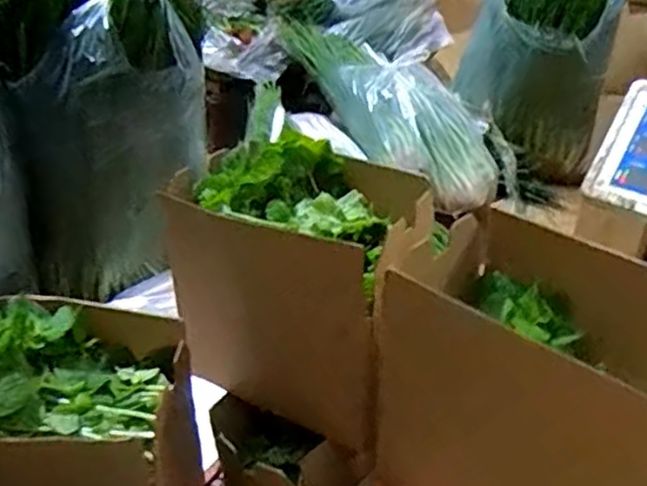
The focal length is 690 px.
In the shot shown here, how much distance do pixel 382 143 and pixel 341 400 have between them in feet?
2.897

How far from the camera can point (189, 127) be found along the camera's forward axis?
3.870ft

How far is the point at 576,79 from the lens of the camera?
1.564 m

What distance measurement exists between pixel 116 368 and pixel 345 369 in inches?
9.32

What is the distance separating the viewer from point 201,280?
29.37 inches

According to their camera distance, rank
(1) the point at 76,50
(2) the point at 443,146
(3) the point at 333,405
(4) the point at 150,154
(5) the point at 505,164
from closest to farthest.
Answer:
(3) the point at 333,405, (1) the point at 76,50, (4) the point at 150,154, (2) the point at 443,146, (5) the point at 505,164

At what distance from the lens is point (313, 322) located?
27.14 inches

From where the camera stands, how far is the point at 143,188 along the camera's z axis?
4.116ft

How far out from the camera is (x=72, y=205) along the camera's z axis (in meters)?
1.234

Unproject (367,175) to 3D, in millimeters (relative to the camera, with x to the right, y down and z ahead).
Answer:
(49, -75, 771)

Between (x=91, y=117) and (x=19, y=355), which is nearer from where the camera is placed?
(x=19, y=355)

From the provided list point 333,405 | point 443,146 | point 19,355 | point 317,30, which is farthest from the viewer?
point 317,30

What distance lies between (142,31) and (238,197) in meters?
0.458

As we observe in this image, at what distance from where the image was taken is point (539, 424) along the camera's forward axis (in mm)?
695

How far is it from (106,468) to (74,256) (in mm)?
802

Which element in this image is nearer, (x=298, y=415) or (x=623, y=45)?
(x=298, y=415)

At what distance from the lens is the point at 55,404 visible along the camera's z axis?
0.655 meters

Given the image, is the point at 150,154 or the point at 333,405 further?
the point at 150,154

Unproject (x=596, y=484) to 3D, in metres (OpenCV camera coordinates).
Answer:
(0.270, 0.239, 0.686)

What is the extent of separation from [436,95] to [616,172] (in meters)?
0.836

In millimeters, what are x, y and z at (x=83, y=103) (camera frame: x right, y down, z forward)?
(-360, -210, 1041)

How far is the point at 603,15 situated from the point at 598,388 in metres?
1.115

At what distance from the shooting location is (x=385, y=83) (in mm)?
1518
